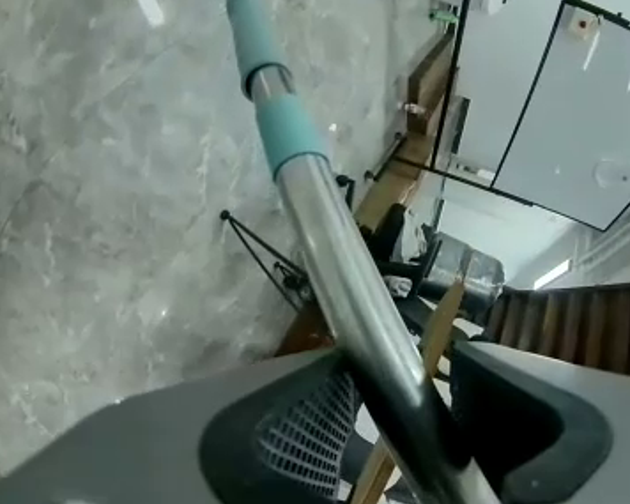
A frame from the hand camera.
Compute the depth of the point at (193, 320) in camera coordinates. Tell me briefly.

Around 3.2 ft.

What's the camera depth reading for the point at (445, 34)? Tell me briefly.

6.1 ft from the camera.

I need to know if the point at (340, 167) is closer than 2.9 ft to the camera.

no

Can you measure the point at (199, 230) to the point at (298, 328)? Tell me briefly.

3.3 ft

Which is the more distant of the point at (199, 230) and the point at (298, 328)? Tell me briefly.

That would be the point at (298, 328).

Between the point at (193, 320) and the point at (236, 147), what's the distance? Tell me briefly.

2.0 ft

